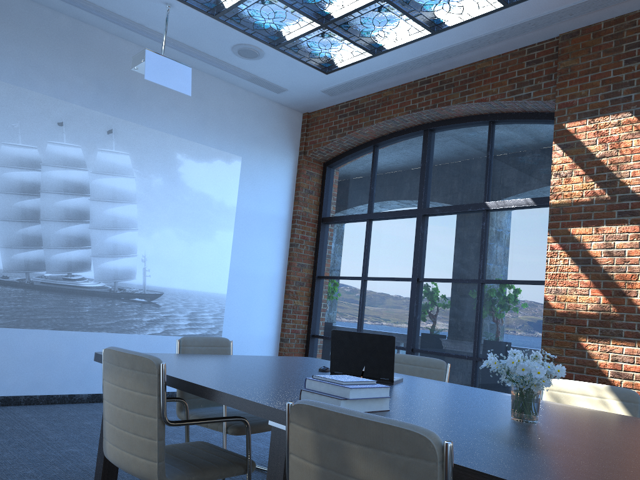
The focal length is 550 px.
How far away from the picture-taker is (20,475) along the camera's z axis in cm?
345

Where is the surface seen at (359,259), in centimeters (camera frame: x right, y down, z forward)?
(53, -4, 740)

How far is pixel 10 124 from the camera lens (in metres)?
5.40

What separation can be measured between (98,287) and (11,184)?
133 centimetres

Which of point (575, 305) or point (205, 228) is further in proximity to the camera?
point (205, 228)

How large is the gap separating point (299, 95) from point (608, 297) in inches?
179

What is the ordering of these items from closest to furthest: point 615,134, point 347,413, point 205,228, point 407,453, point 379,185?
point 407,453, point 347,413, point 615,134, point 205,228, point 379,185

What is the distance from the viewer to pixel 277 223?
7.62 metres

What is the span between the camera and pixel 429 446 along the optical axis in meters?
1.34

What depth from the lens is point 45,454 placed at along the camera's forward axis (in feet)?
12.9

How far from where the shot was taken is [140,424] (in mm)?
2463

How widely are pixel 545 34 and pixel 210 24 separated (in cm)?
329

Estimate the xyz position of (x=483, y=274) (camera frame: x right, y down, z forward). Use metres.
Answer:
(1.77, 0.13, 6.01)

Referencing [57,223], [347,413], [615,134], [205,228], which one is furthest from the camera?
[205,228]

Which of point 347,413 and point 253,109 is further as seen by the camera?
point 253,109

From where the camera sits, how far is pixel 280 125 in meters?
7.67

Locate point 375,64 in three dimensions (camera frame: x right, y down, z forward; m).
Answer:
(0.62, -2.21, 6.19)

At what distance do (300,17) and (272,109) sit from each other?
2252 mm

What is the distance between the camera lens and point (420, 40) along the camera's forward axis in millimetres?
5578

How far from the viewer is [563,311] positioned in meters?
4.84

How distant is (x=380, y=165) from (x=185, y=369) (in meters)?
5.00

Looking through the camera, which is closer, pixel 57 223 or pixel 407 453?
pixel 407 453

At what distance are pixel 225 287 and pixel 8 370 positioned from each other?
102 inches
